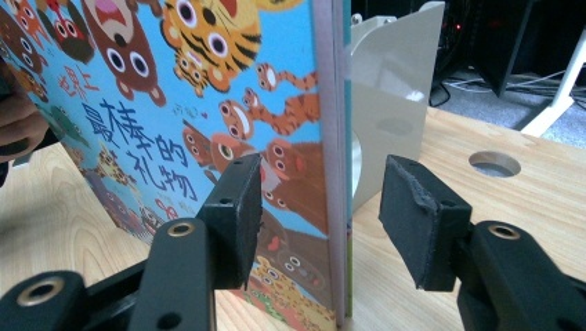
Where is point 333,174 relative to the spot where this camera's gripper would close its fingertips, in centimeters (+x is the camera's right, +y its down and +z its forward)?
(0.7, -0.3, 0.4)

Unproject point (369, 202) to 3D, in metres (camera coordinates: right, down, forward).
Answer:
(0.080, 0.038, 0.311)

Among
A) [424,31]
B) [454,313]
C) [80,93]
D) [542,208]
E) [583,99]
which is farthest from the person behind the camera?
[583,99]

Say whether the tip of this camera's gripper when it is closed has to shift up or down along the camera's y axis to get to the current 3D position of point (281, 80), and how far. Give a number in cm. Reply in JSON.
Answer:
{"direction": "up", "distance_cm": 3.5}

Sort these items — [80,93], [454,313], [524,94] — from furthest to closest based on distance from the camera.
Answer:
[524,94]
[454,313]
[80,93]

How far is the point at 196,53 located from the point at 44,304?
0.310 feet

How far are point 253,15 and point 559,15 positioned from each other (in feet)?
5.99

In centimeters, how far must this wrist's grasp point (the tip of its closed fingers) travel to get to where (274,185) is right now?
2.9

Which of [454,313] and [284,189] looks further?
[454,313]

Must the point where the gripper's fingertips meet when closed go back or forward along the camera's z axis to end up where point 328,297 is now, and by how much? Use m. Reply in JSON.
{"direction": "forward", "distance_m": 0.055}

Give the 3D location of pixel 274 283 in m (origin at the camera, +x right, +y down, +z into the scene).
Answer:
(-0.012, 0.077, 0.195)

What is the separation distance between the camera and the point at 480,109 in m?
1.51

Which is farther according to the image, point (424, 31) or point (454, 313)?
point (424, 31)

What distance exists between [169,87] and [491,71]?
180.5cm

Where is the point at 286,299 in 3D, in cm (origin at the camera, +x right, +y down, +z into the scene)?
(-0.4, 9.0, 19.9)

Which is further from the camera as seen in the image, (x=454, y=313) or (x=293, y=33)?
(x=454, y=313)

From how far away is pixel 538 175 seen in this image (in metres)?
0.31

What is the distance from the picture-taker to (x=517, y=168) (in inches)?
12.95

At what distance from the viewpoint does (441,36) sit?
1659 millimetres

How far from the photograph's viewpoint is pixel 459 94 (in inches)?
65.93

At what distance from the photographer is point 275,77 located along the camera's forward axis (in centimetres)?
10.3

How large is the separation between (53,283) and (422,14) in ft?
0.90

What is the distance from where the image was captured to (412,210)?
8.1cm

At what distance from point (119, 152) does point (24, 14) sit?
9.2 cm

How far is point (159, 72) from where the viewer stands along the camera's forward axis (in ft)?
0.44

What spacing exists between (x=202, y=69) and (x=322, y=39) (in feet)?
0.18

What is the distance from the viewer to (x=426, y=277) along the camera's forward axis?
0.248 ft
